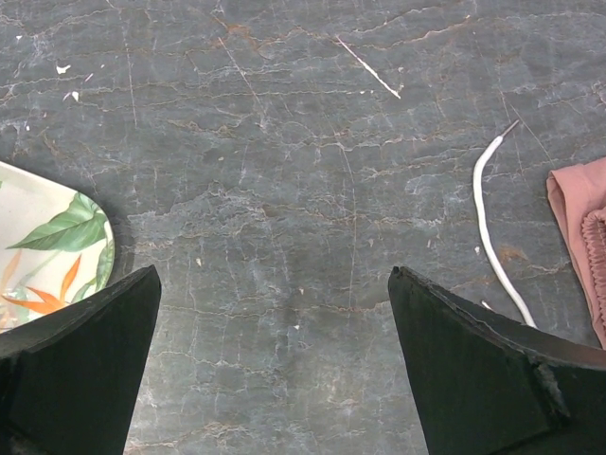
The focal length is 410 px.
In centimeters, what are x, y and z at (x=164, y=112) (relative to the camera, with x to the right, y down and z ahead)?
(-10.3, -8.5, 29.6)

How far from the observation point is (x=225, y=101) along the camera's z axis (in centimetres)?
29.9

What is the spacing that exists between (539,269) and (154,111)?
29.2 centimetres

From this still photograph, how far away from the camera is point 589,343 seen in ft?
0.911

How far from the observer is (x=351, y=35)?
0.312m

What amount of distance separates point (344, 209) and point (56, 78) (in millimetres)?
238

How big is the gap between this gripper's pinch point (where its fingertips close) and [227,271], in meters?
0.134

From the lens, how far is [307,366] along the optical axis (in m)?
0.268

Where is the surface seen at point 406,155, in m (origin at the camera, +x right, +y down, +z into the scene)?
(0.073, -0.051, 0.297)

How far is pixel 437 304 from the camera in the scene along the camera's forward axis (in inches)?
4.25

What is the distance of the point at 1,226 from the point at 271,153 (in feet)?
0.642

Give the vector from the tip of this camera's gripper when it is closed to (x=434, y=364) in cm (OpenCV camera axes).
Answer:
(4.6, 1.9, -3.8)

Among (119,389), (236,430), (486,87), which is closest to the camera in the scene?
(119,389)

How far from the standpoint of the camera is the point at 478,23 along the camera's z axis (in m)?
0.319

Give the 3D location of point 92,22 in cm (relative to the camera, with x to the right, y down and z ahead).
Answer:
(-16.4, -16.0, 30.7)

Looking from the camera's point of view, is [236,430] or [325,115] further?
[325,115]

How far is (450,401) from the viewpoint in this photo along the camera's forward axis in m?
0.101

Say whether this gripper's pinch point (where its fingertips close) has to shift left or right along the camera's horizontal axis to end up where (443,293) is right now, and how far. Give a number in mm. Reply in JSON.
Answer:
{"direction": "right", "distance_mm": 50}

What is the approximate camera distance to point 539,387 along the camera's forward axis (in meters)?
0.068

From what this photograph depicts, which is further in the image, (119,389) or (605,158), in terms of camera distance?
(605,158)

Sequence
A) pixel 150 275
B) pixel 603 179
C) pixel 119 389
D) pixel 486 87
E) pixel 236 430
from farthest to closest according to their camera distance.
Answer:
1. pixel 486 87
2. pixel 603 179
3. pixel 236 430
4. pixel 150 275
5. pixel 119 389

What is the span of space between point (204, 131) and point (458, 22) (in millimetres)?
210

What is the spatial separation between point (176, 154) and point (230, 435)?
0.637 ft

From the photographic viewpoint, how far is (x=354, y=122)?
300 mm

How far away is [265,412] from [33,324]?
0.202 meters

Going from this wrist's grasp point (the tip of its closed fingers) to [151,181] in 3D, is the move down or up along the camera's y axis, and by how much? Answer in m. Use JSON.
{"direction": "up", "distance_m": 0.050}
